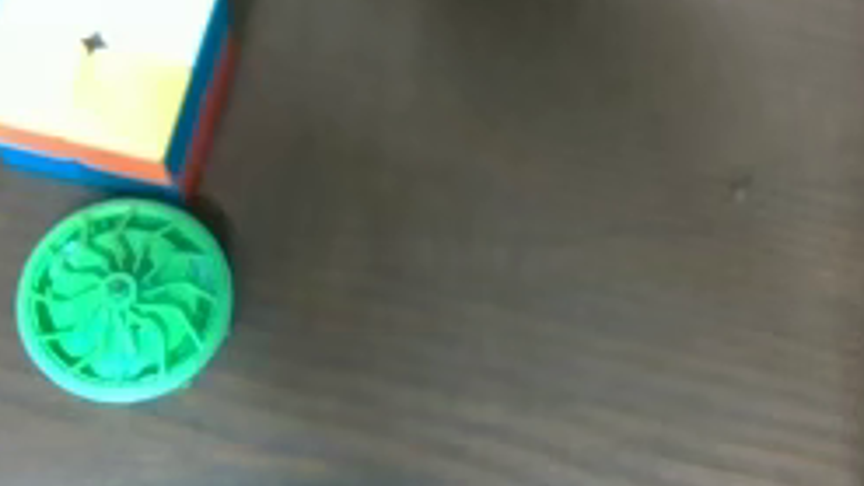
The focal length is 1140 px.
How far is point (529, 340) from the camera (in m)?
0.330
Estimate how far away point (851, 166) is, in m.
0.367
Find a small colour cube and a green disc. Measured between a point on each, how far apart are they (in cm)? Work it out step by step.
Small colour cube: at (96, 85), depth ≈ 27.1 cm
Green disc: at (124, 277), depth ≈ 28.5 cm
Gap across the image ≈ 4.7 cm
Depth gap = 28.5 − 27.1 = 1.4 cm
Total distance = √(gap across the image² + depth gap²) = √(4.7² + 1.4²) = 4.9 cm
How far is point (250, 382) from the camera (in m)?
0.310
